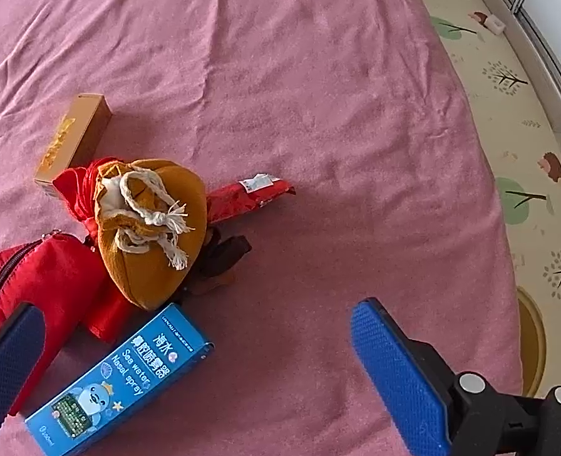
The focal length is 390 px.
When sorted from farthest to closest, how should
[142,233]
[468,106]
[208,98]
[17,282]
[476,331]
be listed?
[468,106] > [208,98] > [476,331] > [17,282] > [142,233]

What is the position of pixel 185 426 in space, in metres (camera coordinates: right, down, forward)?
(-0.075, 0.176, 0.299)

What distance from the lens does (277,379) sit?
32.4 centimetres

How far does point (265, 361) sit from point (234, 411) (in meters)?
0.052

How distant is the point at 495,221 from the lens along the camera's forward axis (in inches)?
16.56

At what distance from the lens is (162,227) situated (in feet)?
0.761

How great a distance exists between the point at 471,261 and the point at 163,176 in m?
0.336

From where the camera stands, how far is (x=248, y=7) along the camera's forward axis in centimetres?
50.2

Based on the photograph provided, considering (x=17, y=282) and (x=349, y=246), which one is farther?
(x=349, y=246)

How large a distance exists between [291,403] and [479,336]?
21.1 cm

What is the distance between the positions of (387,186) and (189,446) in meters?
0.327

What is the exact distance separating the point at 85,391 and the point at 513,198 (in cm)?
122.1

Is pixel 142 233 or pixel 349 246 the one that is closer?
pixel 142 233

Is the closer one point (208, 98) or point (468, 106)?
point (208, 98)

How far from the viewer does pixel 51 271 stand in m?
0.268

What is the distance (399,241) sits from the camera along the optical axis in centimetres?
39.1

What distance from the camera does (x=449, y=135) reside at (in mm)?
459

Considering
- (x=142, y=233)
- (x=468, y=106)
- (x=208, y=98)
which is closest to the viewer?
(x=142, y=233)

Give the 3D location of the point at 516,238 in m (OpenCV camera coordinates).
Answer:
(0.729, 0.048, 1.013)

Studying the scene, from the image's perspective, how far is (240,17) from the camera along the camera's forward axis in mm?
492

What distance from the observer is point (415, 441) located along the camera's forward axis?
0.082 m

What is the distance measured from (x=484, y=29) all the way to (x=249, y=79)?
4.943 ft

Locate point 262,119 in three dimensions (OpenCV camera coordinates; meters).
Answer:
(-0.018, -0.123, 0.429)
